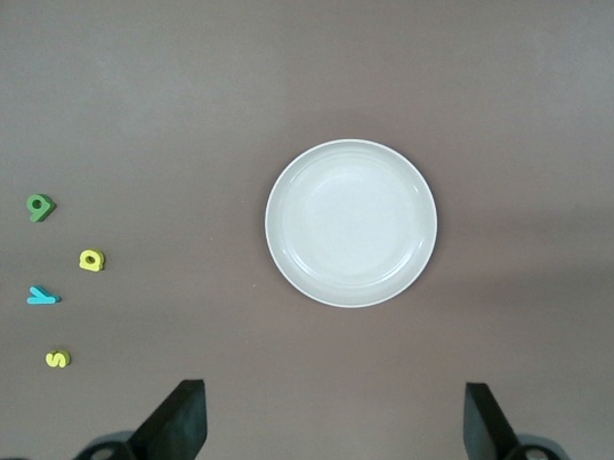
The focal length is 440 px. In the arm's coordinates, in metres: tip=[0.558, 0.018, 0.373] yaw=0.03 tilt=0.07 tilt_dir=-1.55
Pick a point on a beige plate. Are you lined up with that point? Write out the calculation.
Beige plate: at (352, 220)
Where the gripper would land: (355, 224)
Offset right in the image ~ -0.005 m
Offset up in the image ~ 0.004 m
Image right, in the arm's axes = (cos(yaw), sin(yaw)) = (cos(0.03), sin(0.03)) = (1.000, 0.030)
Image up, in the arm's axes = (-sin(yaw), cos(yaw)) = (-0.030, 1.000)
Move = offset right * image right + offset up * image up = -0.005 * (1.000, 0.030) + 0.004 * (-0.030, 1.000) = (-0.005, 0.004) m
Target = tip + move = (0.558, 0.018) + (-0.005, 0.004) = (0.553, 0.022) m
Length of the move = sqrt((-0.005)**2 + 0.004**2) = 0.006 m
Lined up (within 0.02 m)? 0.006 < 0.02, so yes
